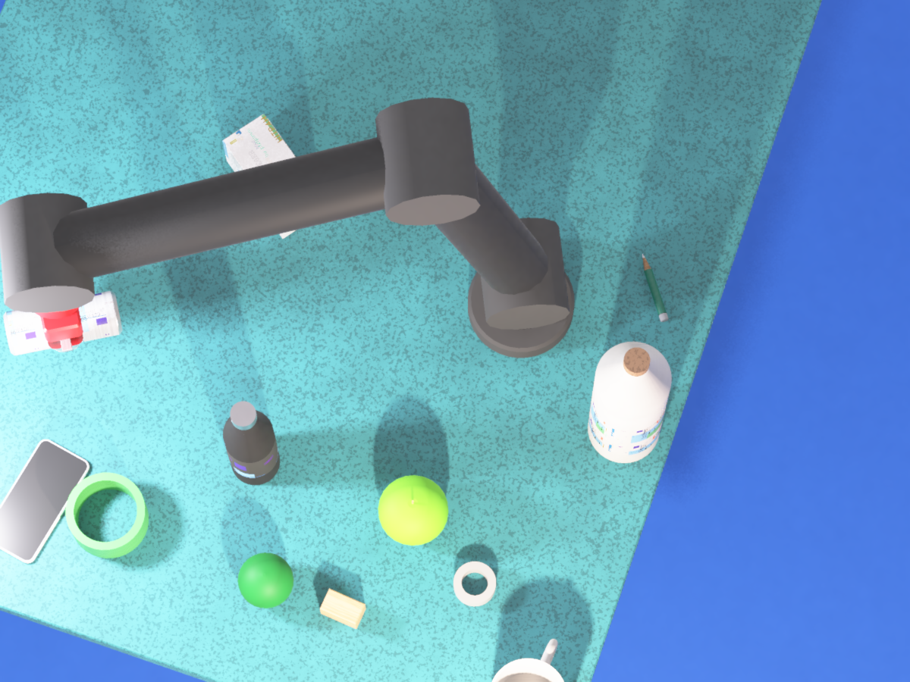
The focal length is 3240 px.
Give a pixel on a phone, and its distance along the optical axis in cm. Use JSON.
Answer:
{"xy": [39, 499], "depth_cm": 392.2}

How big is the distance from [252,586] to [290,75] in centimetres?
67.1

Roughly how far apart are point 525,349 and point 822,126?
121.7 centimetres

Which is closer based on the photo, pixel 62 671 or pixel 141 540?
pixel 141 540

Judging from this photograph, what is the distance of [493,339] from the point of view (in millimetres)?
3948

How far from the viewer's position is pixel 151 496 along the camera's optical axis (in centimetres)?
393.1

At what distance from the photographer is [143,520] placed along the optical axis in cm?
387.4

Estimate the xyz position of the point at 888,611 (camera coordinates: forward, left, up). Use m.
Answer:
(4.802, -0.642, -0.402)

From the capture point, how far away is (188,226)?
137.43 inches

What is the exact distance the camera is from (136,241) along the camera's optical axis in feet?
11.53

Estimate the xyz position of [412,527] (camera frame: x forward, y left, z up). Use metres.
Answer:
(3.848, 0.050, -0.221)

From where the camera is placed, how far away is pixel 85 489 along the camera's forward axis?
3892 millimetres

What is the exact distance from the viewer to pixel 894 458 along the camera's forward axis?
4.87m

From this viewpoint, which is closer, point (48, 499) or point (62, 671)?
point (48, 499)

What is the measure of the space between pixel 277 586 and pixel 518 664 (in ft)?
0.99

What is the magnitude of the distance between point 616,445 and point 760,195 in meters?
1.20

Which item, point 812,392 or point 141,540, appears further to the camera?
point 812,392

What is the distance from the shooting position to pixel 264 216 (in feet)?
11.36
